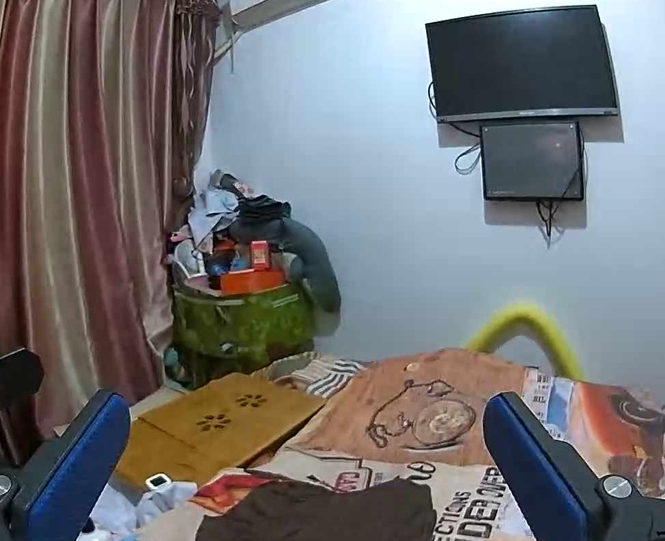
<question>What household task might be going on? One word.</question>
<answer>Tidying</answer>
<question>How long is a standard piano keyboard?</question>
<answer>A standard 88-key piano keyboard is about 122 cm long.</answer>
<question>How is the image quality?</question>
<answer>The room is evenly lit, but the picture is a little soft and lacks fine detail.</answer>
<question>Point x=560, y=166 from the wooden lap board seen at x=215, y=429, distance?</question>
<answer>1.30 metres</answer>
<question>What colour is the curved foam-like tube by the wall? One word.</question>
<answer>Yellow</answer>
